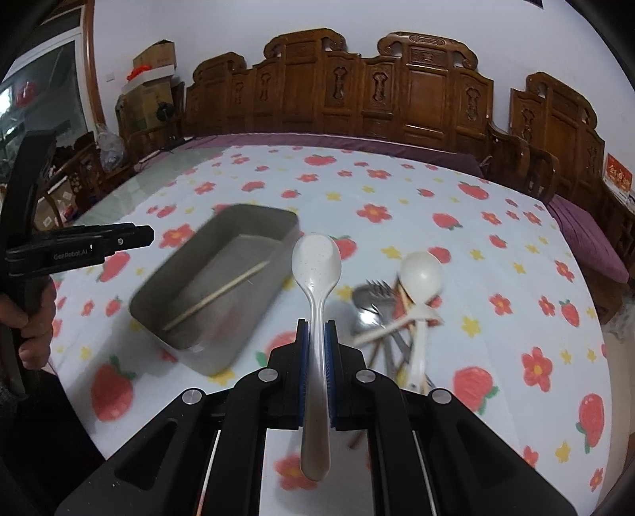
what depth is the grey rectangular tray @ 158,289 at
Answer in inches.

roughly 9.5 inches

Depth estimate for the white speckled spoon @ 316,262, please. Answer in inches.

roughly 5.9 inches

What is the distance between the camera and pixel 508,297? Answer in inches.

roughly 9.7 inches

If I drew a straight line from the white speckled spoon @ 316,262 to the grey rectangular tray @ 158,289, how long would it be? Answer in inches.

roughly 8.1 inches

Depth estimate for pixel 482,124, please. Answer in inches.

roughly 32.9 inches

How distant is pixel 508,297 from pixel 482,124? Answer in inches.

roughly 43.4 inches

the camera and pixel 284,100 more than 90 inches apart? True or false?

false

